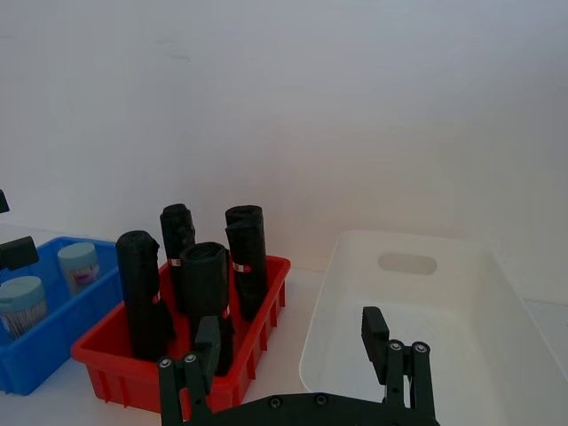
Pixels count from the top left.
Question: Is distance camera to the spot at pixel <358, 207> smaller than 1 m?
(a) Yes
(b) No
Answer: (a) Yes

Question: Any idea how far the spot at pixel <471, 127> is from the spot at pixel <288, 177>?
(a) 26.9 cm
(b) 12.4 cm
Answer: (a) 26.9 cm

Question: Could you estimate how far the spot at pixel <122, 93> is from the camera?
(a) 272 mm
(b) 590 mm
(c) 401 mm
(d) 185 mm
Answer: (b) 590 mm

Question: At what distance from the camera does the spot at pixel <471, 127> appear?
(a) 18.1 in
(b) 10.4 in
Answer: (a) 18.1 in

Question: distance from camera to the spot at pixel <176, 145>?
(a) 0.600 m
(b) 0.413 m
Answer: (a) 0.600 m

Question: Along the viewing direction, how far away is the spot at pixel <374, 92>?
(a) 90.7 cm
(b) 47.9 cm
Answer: (b) 47.9 cm

